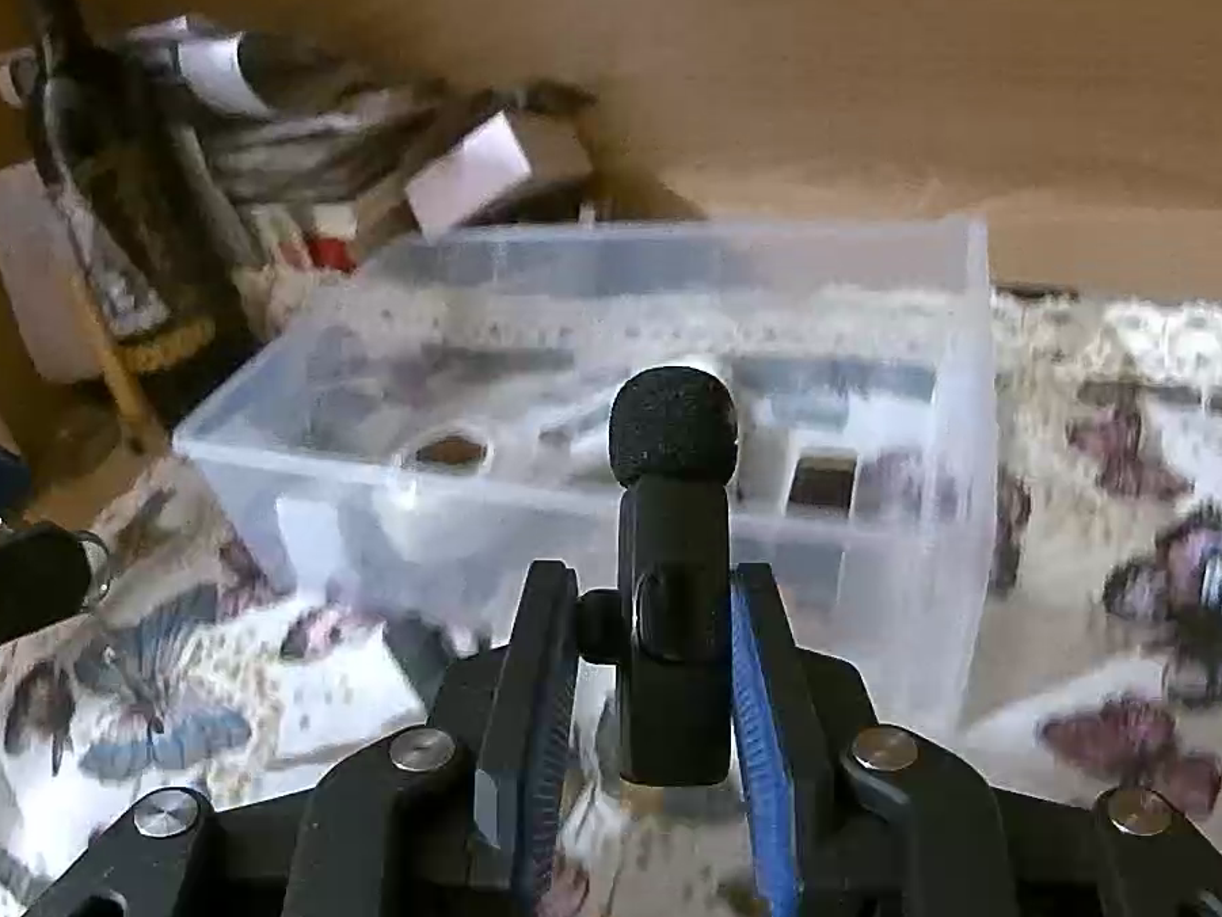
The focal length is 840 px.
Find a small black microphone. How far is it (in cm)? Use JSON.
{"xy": [674, 562], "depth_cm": 11.3}
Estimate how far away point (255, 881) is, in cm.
6.3
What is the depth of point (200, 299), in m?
0.382
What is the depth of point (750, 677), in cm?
9.5
